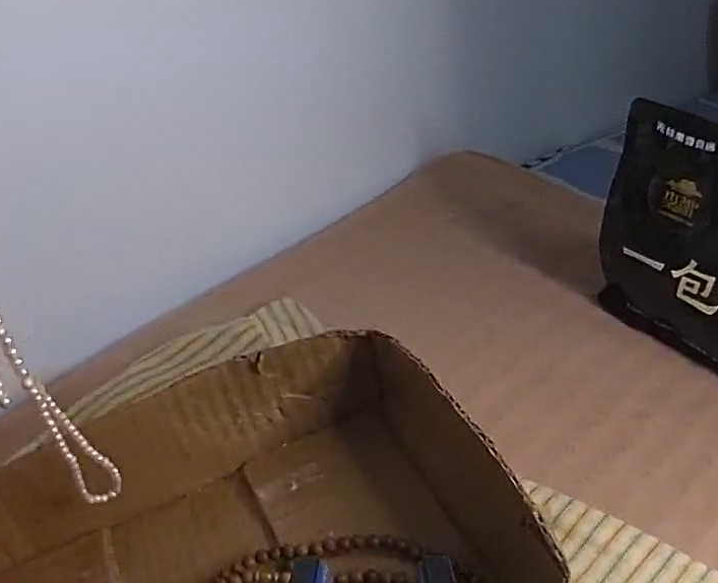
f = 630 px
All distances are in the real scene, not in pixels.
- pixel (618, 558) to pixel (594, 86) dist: 0.615 metres
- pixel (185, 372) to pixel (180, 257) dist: 0.107 metres
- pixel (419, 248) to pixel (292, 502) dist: 0.249 metres
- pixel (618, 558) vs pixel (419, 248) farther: Pixel (419, 248)
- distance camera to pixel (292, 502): 0.288 metres
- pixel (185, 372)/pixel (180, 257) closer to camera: Pixel (185, 372)
